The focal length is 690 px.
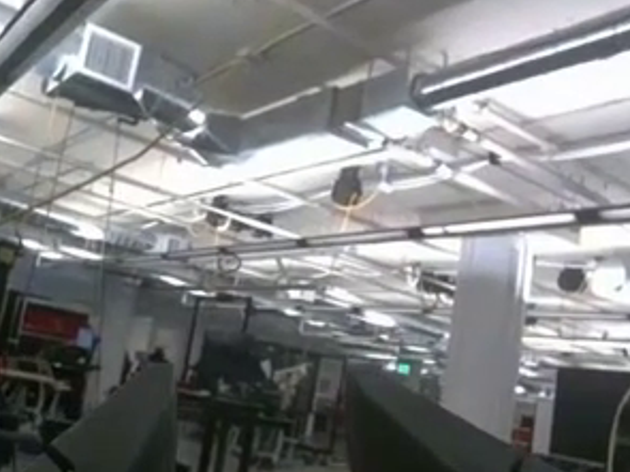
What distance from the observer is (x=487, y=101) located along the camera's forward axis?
3967 mm

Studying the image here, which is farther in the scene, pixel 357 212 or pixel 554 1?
pixel 357 212

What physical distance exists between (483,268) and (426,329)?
88.0 centimetres

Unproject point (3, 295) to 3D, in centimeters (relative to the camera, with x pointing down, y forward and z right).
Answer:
(14.3, 157.6, -75.5)

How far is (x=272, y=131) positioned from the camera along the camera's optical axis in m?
4.442

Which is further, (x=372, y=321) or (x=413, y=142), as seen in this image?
(x=372, y=321)

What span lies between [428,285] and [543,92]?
7.208 ft

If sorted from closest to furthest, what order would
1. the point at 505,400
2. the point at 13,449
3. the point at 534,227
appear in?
the point at 13,449, the point at 534,227, the point at 505,400

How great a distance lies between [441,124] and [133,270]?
2.493 meters

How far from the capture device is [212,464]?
511.8cm

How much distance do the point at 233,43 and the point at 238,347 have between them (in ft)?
7.885

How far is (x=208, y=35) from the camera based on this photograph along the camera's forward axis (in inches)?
147.77

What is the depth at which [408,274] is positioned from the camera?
5.753 m

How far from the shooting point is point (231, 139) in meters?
4.653

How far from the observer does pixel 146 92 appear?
3.936 m

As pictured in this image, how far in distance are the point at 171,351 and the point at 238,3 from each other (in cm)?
281.1

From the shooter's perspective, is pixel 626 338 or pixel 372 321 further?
pixel 372 321

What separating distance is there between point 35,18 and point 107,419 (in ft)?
9.589

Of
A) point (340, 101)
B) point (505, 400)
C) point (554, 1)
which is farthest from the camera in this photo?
point (505, 400)

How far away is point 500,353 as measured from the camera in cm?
497.2

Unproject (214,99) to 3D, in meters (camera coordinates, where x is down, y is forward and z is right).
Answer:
(-0.876, 4.452, -0.656)

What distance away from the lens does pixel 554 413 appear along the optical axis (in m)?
3.342

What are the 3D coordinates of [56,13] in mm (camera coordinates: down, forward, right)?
(-853, 2561, -988)
